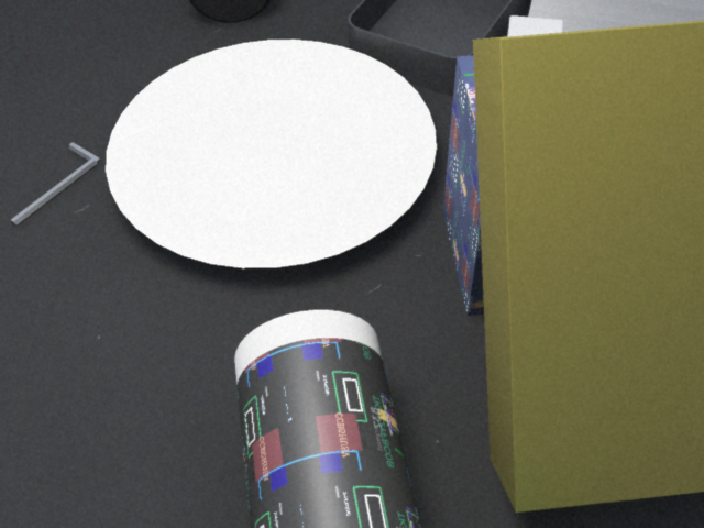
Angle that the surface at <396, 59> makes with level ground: 90°
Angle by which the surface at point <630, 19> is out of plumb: 49°
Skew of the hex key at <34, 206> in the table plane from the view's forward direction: 39°
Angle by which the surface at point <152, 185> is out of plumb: 68°
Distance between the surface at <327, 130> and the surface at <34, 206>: 189 mm
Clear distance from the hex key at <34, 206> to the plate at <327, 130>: 19 mm
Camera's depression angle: 51°
